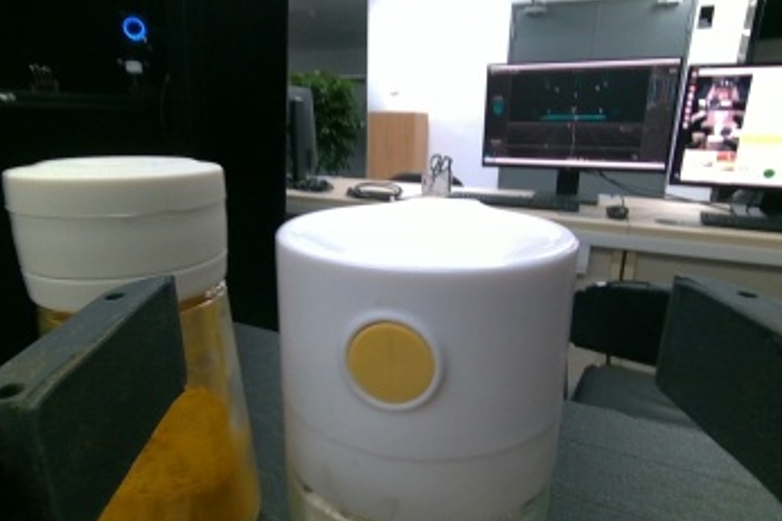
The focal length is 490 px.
<question>Jaw opening for the round yellow button? Answer in meters.</question>
<answer>roughly 0.017m</answer>
